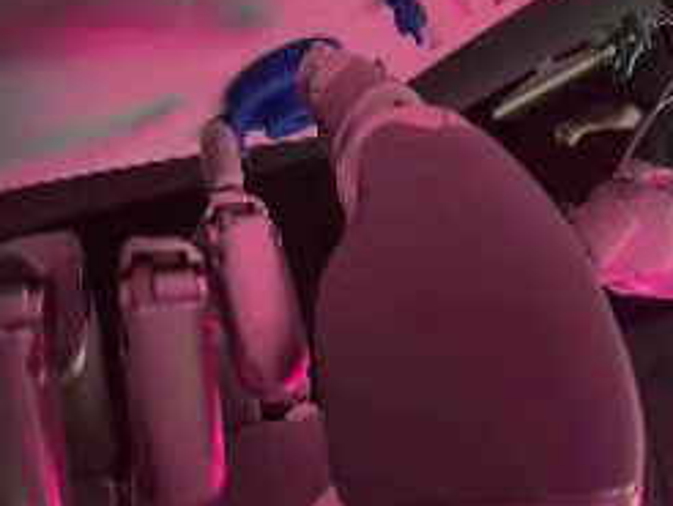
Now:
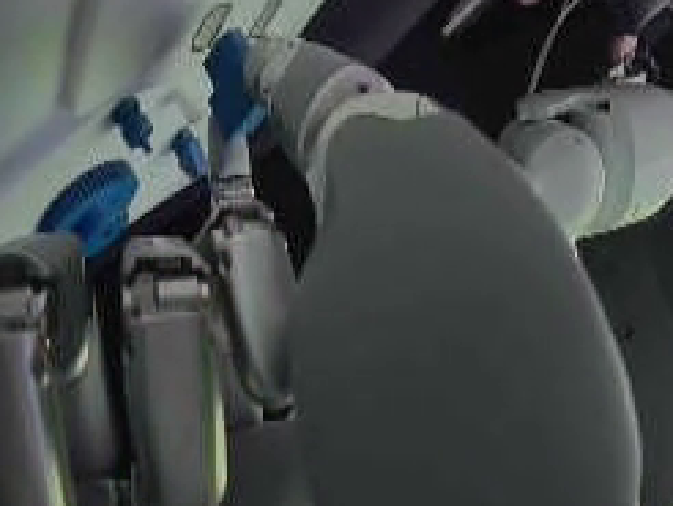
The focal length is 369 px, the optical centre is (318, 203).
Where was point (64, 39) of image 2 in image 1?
out of view
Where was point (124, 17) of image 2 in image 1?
out of view
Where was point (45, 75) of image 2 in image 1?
out of view
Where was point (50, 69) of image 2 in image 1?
out of view
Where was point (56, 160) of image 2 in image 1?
out of view
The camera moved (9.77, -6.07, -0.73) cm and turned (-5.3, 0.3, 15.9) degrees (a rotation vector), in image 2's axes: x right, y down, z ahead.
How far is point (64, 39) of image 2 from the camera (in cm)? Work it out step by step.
Match in image 1: out of view, so can't triangulate
Estimated depth ~ 9.0 cm
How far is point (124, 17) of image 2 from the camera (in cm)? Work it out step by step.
Match in image 1: out of view, so can't triangulate
Estimated depth ~ 9.7 cm
